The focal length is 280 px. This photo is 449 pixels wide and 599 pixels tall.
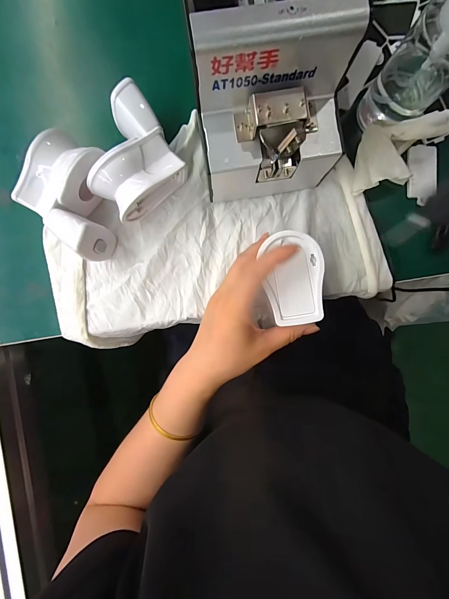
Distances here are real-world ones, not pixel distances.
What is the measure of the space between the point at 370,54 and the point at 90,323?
42.4 cm

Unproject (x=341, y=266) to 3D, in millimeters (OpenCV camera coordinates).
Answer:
(139, -39, 335)

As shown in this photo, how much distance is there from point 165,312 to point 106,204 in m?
0.14

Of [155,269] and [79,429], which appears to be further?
[79,429]

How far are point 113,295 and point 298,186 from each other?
0.25 metres

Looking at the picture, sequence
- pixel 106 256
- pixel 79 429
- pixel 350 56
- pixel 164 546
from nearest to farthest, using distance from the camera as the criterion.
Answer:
pixel 164 546 → pixel 350 56 → pixel 106 256 → pixel 79 429

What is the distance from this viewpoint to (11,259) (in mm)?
386

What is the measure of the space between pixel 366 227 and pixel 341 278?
2.55 inches

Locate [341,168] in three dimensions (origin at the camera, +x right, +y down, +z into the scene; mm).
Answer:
(136, -152, 327)

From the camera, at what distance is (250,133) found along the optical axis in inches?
9.91

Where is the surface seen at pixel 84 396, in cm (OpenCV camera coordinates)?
(-47.0, 32.6, 94.6)

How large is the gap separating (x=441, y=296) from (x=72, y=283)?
865mm

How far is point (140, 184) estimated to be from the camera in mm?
276

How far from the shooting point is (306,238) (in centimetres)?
26.8

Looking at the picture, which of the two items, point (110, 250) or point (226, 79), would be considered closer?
point (226, 79)

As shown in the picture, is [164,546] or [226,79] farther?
[226,79]

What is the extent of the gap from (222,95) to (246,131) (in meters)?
0.03

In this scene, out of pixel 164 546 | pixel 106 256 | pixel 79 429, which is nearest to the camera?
pixel 164 546

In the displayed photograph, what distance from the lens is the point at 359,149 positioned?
312 mm

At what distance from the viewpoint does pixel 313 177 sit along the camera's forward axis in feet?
1.08

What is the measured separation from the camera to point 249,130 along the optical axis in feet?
0.82

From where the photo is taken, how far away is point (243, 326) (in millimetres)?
256

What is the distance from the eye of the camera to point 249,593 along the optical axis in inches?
6.17
